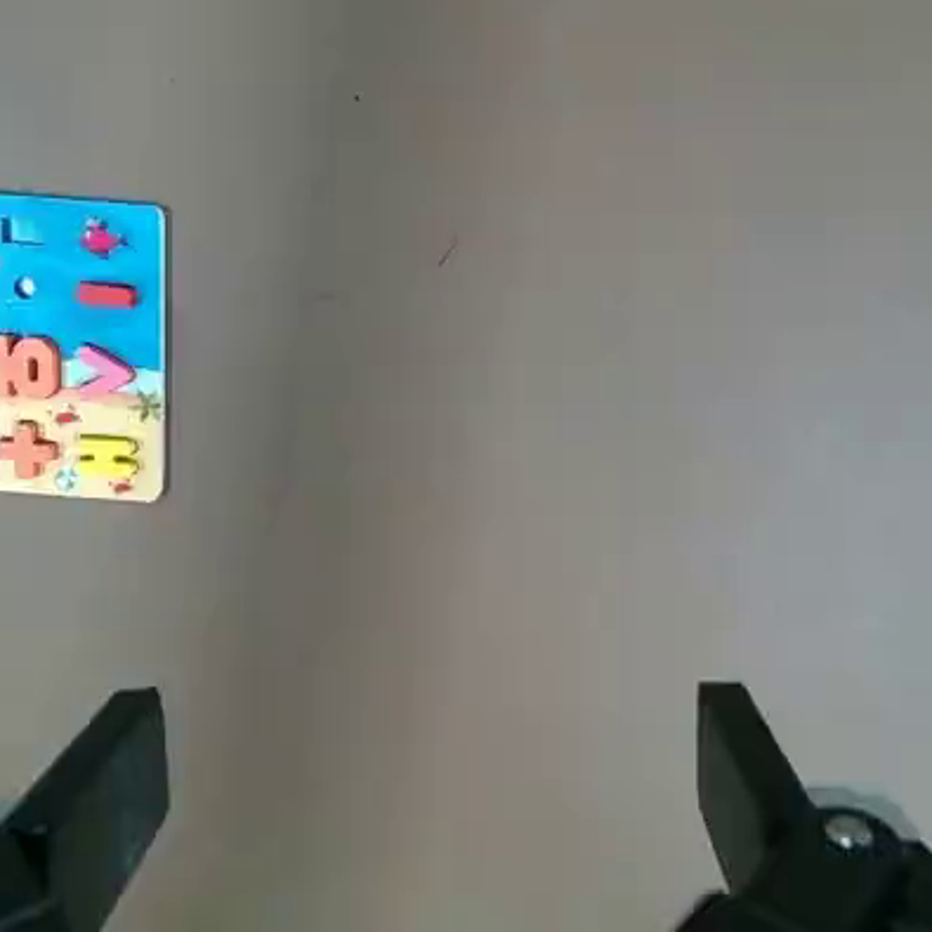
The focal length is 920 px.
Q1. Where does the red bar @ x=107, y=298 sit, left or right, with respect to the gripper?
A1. left

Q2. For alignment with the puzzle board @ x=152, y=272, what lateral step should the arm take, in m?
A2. left: 0.188

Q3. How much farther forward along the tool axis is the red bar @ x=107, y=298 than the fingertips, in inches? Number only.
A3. 15.1

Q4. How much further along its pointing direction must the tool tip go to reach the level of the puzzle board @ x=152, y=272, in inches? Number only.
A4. 15.1

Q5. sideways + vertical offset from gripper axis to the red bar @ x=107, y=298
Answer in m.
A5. left: 0.216, up: 0.052

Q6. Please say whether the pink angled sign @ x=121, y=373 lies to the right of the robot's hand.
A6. No

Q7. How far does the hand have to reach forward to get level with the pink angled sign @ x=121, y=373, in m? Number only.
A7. 0.387

